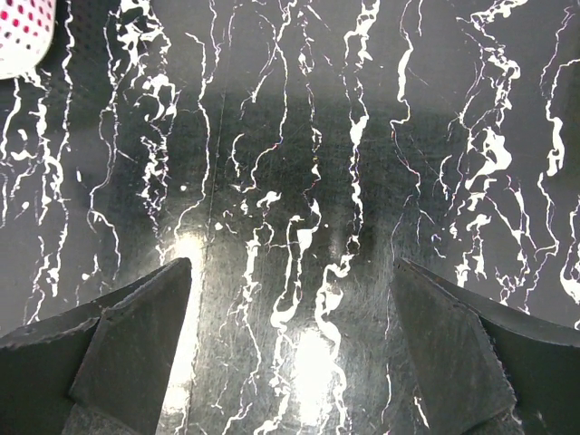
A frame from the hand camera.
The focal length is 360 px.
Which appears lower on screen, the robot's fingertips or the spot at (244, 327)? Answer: The spot at (244, 327).
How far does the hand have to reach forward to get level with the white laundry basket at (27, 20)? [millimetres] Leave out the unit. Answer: 232
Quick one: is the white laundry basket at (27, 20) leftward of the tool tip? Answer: Yes.
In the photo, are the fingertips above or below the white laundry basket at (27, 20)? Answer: Below.
